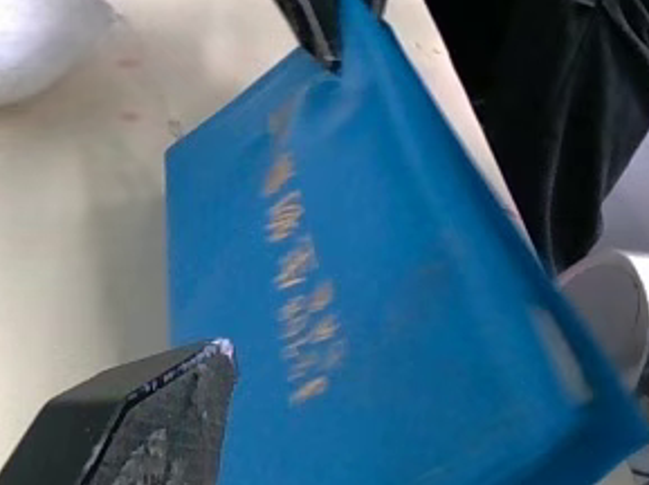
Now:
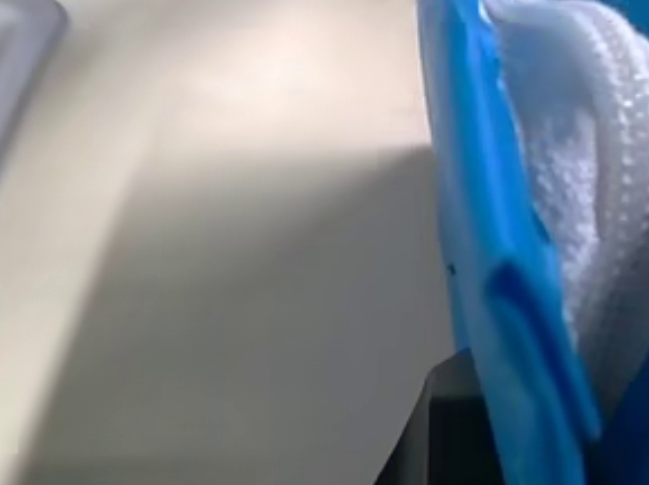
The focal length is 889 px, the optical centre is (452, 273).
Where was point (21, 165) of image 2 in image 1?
out of view
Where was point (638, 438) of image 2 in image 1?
on the gripper
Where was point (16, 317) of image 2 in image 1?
out of view
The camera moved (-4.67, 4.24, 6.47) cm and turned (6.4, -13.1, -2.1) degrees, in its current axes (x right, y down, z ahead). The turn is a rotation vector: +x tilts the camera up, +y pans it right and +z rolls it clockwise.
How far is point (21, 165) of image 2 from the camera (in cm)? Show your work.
Match in image 1: out of view, so can't triangulate
Depth: about 22.0 cm
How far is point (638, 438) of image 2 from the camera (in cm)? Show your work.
Match in image 1: it moves with the camera, so can't triangulate
Depth: about 6.4 cm
